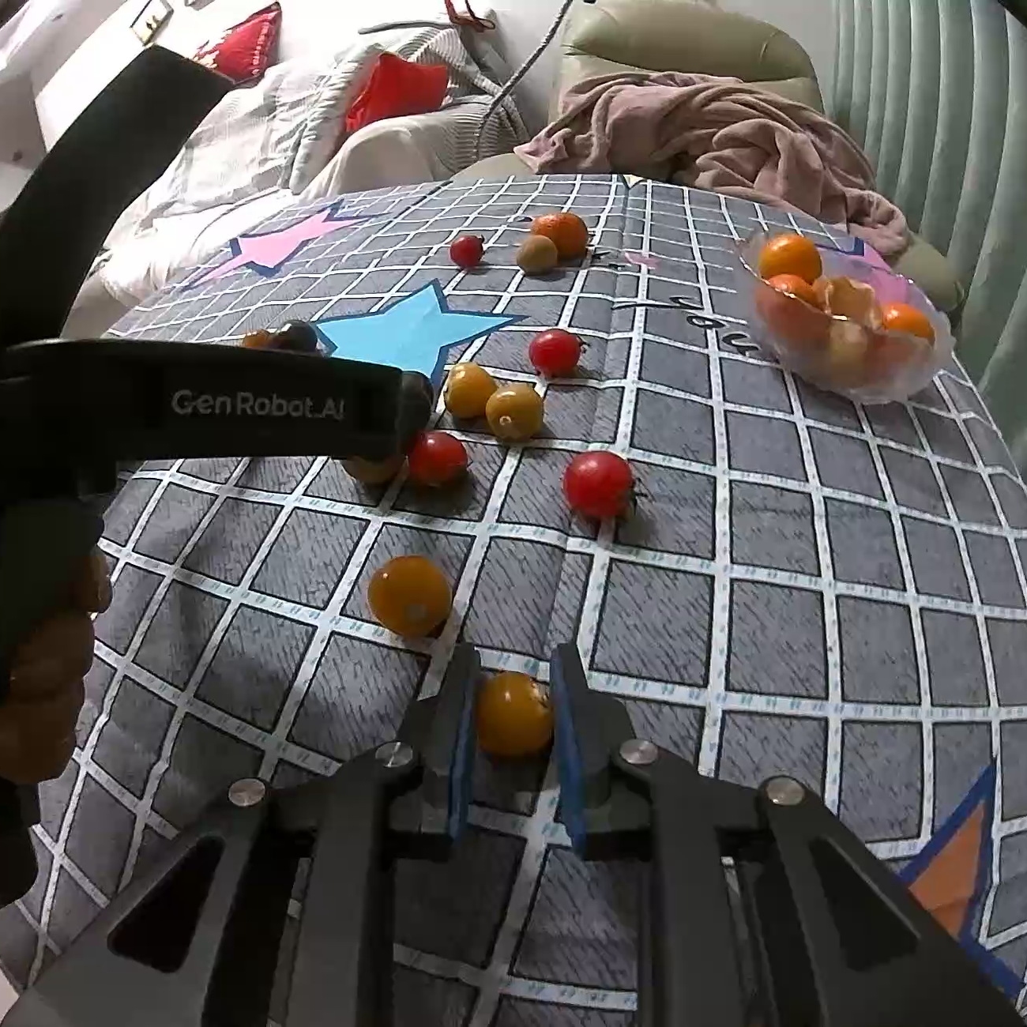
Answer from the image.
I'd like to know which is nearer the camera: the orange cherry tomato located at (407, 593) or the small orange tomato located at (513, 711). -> small orange tomato
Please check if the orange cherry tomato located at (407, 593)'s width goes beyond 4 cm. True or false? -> False
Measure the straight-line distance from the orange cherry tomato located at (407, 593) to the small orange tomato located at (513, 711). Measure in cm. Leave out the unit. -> 4.3
